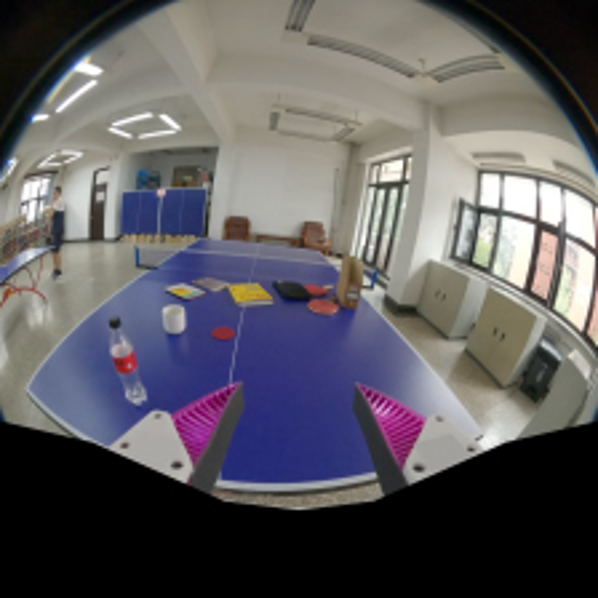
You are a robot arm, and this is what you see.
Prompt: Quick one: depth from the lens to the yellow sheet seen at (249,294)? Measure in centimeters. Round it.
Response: Roughly 123 cm from the viewpoint.

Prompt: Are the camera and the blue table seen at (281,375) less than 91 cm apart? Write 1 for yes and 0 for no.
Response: 1

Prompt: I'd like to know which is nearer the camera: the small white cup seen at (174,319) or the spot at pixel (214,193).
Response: The small white cup seen at (174,319) sits closer.

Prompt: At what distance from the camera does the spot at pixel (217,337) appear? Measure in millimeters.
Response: It's roughly 824 mm from the lens.

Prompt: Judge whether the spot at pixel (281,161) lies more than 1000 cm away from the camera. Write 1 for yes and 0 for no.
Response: 0

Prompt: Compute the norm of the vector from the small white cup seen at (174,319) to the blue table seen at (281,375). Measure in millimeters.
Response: Estimated: 431 mm.

